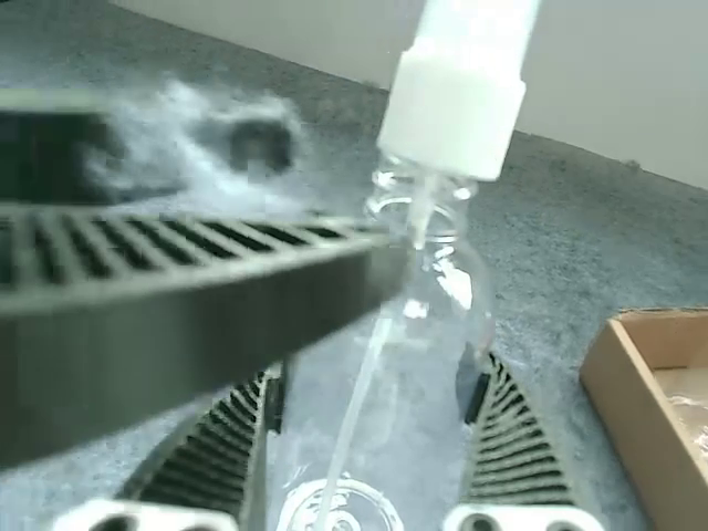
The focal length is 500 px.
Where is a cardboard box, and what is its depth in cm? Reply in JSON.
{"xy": [621, 371], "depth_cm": 20.9}
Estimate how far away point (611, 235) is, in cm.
33.7
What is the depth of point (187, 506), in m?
0.07
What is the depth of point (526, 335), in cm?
26.5
